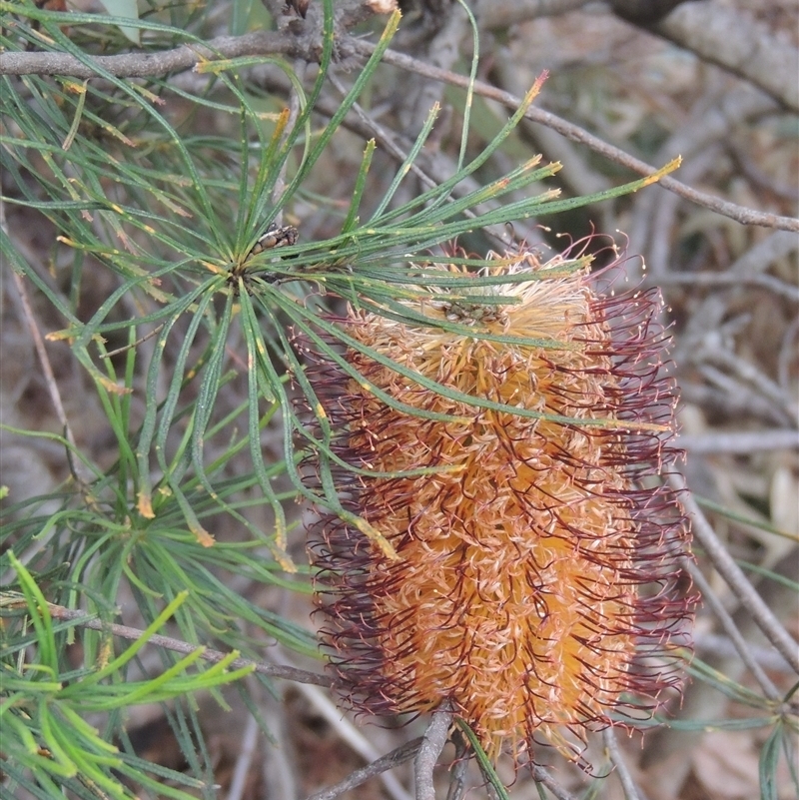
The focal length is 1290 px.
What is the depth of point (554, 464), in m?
0.303
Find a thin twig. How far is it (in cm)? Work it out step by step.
Pixel: (189, 647)
Opposite edges: (49, 609), (331, 685)
Span in the image = √((331 − 49)² + (685 − 609)²) = 292 px
Real span ≈ 6.5 cm
Distance = focal length × real span ÷ span in the image = 1290 × 6.5 ÷ 292 = 28.7 cm
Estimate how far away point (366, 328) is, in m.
0.313
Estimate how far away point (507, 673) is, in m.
0.307
